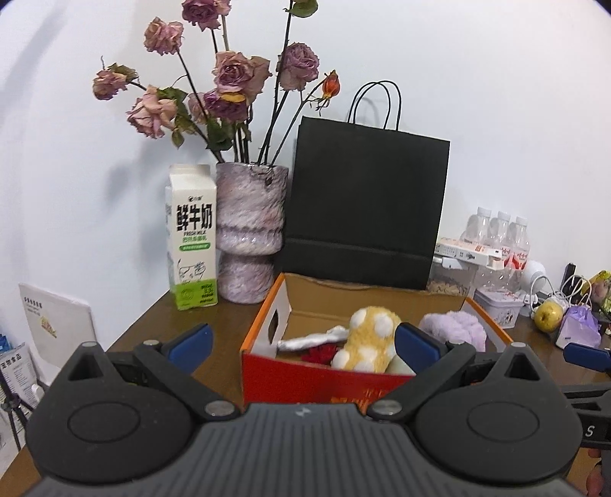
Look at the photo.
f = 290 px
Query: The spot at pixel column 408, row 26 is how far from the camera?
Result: Around 43.8 centimetres.
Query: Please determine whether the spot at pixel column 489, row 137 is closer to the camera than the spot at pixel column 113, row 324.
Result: Yes.
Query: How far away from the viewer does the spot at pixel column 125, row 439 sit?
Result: Around 4.1 centimetres.
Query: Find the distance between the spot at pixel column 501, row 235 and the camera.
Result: Around 53.5 centimetres.
